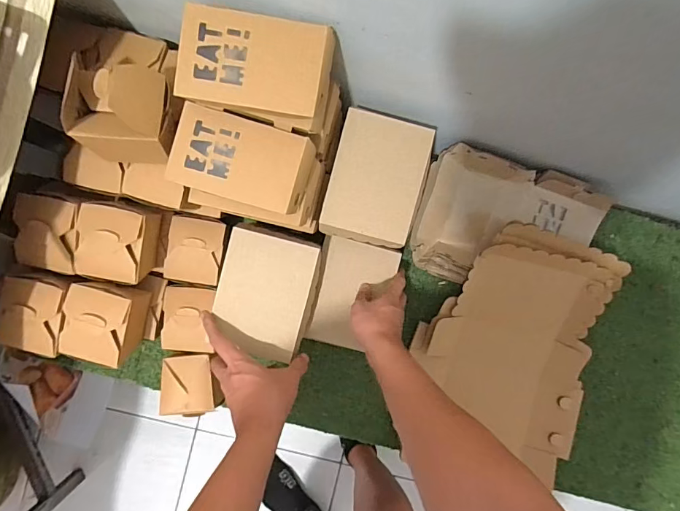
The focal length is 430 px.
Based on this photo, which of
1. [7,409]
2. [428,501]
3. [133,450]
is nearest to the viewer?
[428,501]

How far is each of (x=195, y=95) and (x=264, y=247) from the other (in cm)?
22.4

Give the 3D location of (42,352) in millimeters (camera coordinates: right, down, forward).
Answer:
(-395, 128, 573)

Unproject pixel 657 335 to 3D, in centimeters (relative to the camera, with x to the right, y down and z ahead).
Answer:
(56.9, 14.3, 77.2)

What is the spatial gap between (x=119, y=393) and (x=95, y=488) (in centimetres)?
27.0

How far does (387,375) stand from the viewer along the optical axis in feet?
1.64

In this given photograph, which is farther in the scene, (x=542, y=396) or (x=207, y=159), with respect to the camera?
(x=542, y=396)

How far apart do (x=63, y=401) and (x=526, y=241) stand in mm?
1218

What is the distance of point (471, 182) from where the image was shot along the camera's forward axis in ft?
2.33

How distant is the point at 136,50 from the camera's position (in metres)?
0.58

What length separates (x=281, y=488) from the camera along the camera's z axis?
113.9cm

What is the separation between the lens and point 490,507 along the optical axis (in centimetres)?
33.3

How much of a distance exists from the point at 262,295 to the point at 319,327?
0.12 metres

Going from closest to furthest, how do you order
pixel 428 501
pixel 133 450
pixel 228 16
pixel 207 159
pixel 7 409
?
pixel 428 501
pixel 228 16
pixel 207 159
pixel 7 409
pixel 133 450

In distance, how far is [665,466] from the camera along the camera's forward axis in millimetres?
770

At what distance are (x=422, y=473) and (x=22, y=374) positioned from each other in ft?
3.79

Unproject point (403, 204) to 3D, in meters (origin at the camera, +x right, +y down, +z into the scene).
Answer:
(0.089, -0.072, 0.602)

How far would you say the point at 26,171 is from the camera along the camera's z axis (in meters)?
0.67

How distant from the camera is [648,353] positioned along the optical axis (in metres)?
0.77

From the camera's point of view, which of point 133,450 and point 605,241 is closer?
point 605,241

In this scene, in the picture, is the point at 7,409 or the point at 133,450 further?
the point at 133,450

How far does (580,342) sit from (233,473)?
60.4cm

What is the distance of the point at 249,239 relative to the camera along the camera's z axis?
23.42 inches
